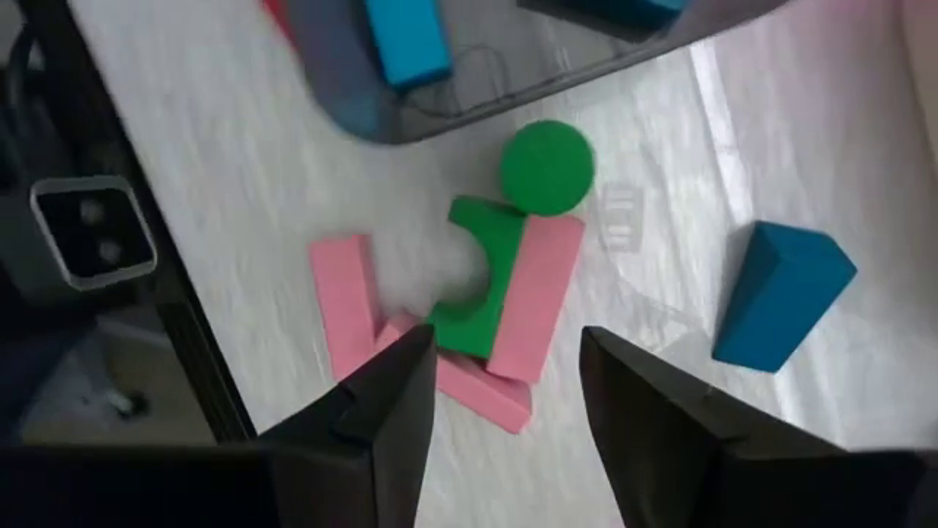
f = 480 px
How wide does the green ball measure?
2.8 centimeters
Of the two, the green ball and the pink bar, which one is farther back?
The pink bar
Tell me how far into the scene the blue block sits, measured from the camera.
18.9 centimeters
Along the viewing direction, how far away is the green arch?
19.4 centimeters
